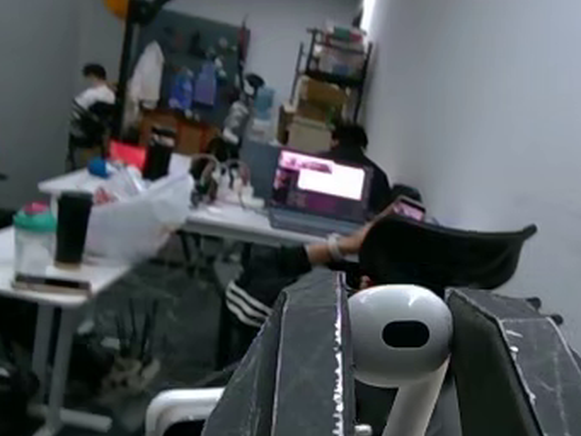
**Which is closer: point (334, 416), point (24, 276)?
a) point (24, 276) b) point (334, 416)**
b

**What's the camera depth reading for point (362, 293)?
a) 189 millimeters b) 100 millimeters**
b

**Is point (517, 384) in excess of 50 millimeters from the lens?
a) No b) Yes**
b

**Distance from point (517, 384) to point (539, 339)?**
9 millimeters

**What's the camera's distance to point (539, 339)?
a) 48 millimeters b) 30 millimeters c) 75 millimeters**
c

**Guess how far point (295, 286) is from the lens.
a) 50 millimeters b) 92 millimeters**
b

